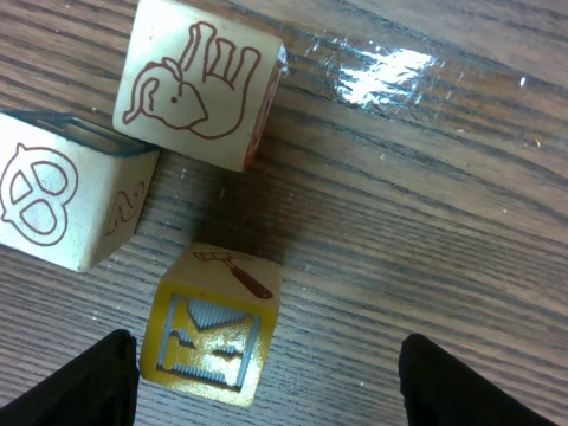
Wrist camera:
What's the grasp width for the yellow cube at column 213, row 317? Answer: about 1.2 inches
